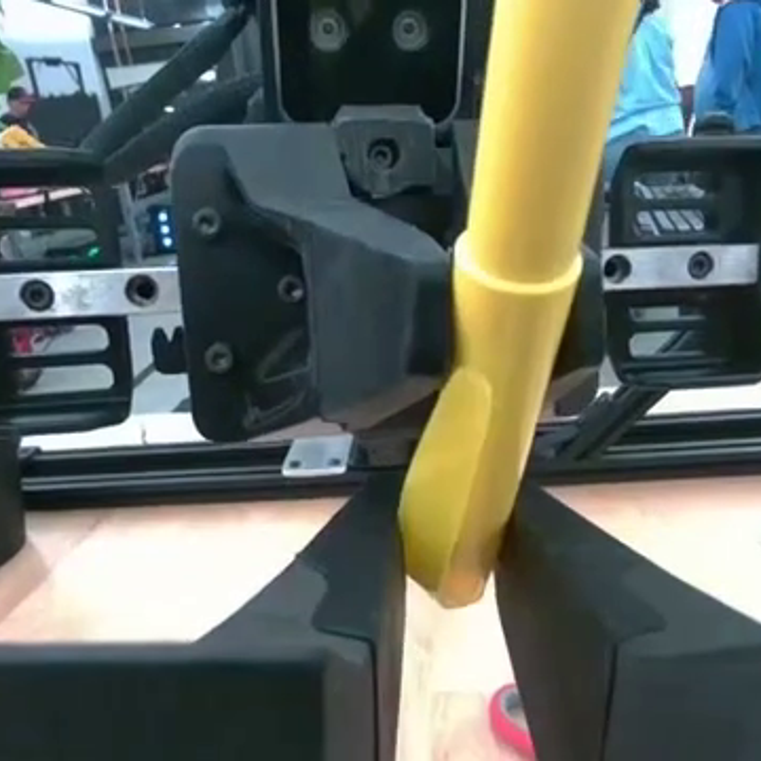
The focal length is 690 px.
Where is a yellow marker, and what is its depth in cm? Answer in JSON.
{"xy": [559, 39], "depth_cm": 5.6}
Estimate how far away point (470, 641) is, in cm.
36.8
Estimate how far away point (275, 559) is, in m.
0.455
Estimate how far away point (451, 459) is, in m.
0.081
